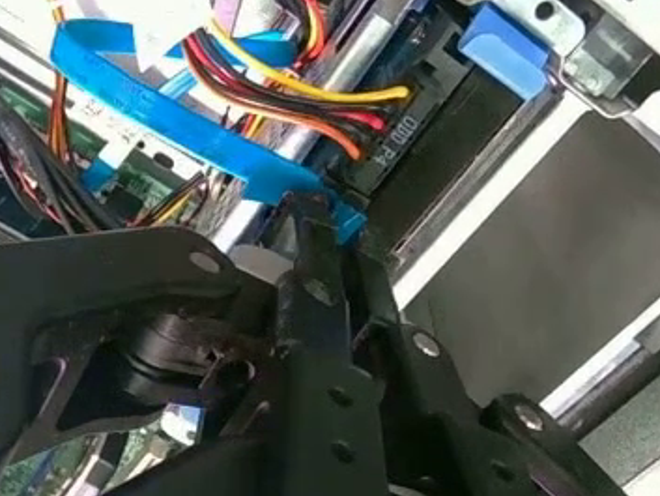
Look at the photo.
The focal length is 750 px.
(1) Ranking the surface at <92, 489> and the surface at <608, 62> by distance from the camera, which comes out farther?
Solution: Farther: the surface at <92, 489>
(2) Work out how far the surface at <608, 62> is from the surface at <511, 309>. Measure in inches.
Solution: Roughly 4.4 in.
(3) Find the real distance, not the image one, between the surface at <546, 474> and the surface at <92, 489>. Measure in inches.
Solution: About 9.2 in.
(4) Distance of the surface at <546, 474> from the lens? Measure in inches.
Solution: It's about 4.3 in away.
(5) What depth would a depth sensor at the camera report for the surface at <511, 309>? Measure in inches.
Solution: Estimated at 9.7 in.
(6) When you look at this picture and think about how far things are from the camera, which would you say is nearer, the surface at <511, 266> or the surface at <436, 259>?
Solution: The surface at <436, 259> is the nearer one.
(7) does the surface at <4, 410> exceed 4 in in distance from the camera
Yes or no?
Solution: No
